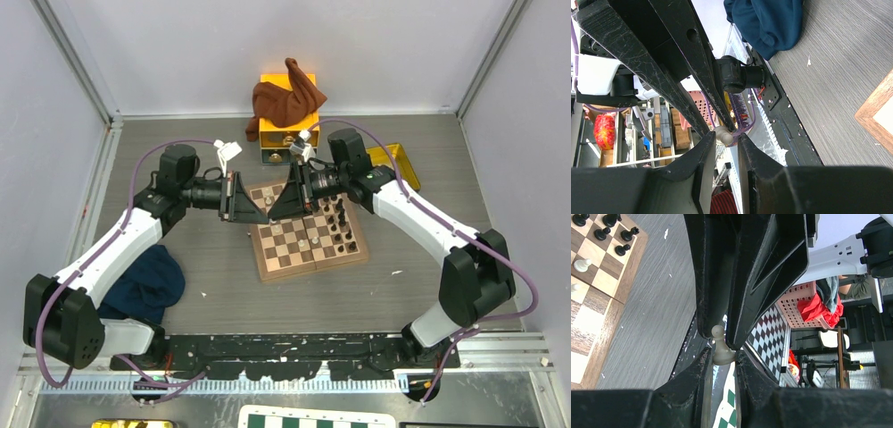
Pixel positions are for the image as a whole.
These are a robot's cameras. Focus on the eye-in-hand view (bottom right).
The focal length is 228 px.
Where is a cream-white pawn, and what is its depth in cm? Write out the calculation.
Position in the image: (719, 348)
Edge pixels: (722, 325), (724, 364)
Apparent size = √((724 − 722)² + (364 − 325)²) = 39 px
Physical size ≈ 2.4 cm
Distance from the camera = focal length × physical size ÷ apparent size = 228 × 2.4 ÷ 39 = 14.0 cm
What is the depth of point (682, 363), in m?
0.459
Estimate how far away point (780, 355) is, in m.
0.914
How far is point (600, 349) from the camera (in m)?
0.299
